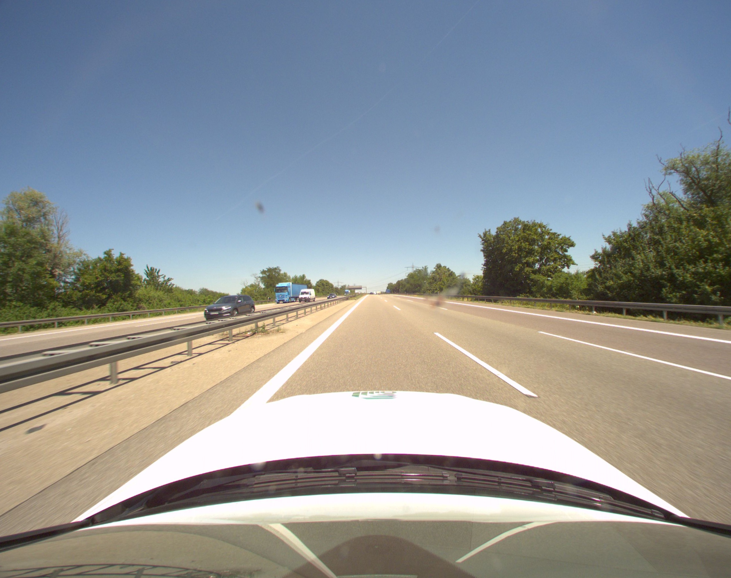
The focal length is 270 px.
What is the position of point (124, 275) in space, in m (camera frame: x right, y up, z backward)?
(-25.89, 1.28, -28.76)

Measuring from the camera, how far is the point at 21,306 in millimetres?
20577

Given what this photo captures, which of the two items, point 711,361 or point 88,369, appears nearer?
point 88,369

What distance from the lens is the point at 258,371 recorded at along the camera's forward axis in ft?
17.4

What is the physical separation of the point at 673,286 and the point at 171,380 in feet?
68.5

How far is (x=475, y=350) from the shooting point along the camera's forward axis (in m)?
6.88

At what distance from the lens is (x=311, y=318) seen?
51.8 ft

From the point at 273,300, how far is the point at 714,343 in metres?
63.5

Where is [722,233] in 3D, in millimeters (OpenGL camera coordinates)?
(16451, 2475, -12777)

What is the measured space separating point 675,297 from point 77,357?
2126 centimetres

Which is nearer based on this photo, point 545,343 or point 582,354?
point 582,354

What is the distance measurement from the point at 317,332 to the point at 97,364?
650 centimetres

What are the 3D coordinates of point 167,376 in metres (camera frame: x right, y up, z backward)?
(-3.79, -1.64, -5.09)

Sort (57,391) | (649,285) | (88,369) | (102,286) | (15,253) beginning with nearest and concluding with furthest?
(88,369) → (57,391) → (649,285) → (15,253) → (102,286)

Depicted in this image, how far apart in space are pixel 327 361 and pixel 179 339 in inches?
129

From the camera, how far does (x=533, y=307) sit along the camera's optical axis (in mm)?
21633

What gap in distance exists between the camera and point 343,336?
363 inches

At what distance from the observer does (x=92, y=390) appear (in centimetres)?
453

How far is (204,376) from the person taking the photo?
5127mm

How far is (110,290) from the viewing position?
27.3 m

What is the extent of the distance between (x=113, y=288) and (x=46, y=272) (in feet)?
16.3

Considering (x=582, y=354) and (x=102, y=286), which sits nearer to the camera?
(x=582, y=354)

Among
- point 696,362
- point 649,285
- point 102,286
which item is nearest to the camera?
point 696,362
